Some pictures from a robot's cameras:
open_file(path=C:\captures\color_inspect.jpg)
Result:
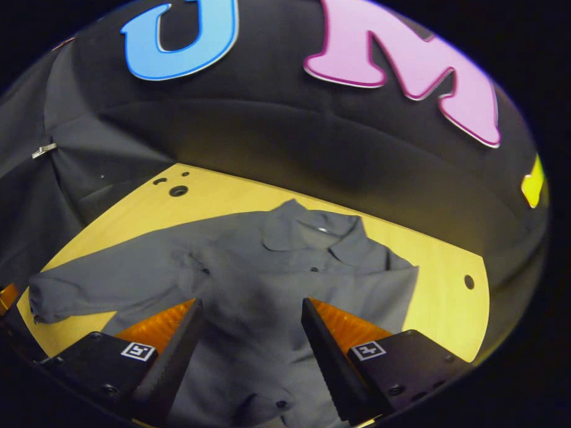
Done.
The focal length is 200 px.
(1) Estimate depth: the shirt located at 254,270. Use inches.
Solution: 12.0 inches.
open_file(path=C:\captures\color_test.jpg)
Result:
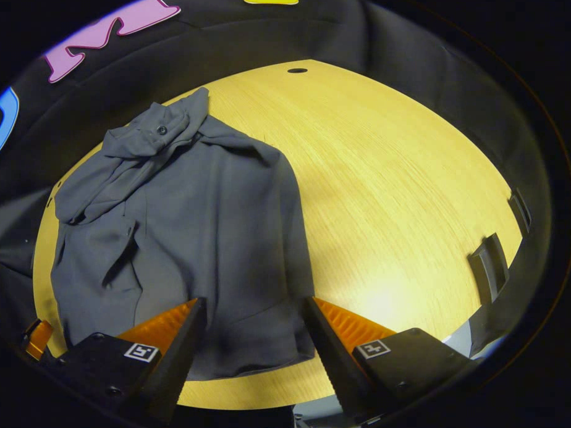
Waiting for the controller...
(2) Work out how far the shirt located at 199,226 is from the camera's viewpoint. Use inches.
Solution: 7.5 inches.
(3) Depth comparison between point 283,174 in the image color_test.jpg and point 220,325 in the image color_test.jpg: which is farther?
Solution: Point 283,174 in the image color_test.jpg.
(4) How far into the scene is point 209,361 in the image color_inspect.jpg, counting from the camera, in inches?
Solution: 6.9 inches.
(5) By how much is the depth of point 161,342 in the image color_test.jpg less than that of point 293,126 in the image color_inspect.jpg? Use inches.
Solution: 10.6 inches.
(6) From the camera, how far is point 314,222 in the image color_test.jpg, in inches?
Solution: 7.2 inches.
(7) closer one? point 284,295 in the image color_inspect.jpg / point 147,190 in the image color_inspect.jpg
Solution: Point 284,295 in the image color_inspect.jpg.
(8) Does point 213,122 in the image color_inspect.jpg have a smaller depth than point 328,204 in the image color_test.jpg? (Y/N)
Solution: N.
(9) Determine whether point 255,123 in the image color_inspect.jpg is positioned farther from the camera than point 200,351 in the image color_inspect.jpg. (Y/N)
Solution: Y.
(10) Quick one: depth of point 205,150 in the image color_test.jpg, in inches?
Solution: 9.7 inches.
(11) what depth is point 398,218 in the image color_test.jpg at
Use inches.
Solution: 6.9 inches.
